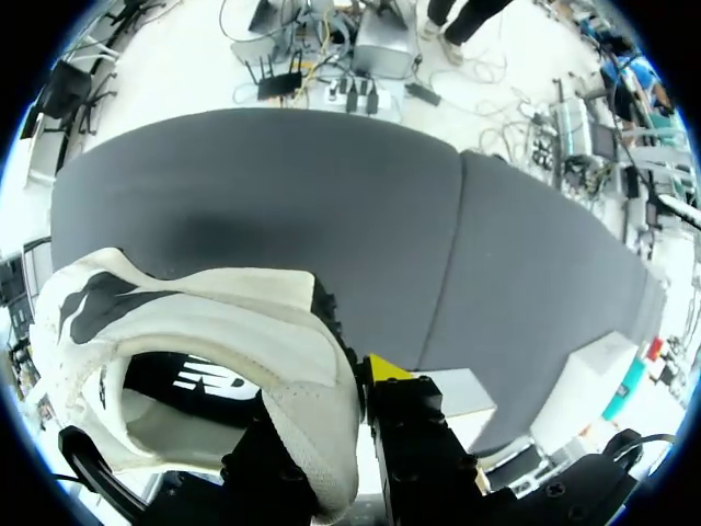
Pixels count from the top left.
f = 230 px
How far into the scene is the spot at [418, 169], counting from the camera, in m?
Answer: 0.269 m.
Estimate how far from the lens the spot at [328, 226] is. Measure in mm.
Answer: 281 mm.
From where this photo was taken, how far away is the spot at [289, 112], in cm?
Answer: 24.3 cm.
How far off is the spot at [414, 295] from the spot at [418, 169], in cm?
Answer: 16.8 cm.
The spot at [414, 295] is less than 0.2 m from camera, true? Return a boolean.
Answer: False
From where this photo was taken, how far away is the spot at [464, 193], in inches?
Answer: 10.9 in.
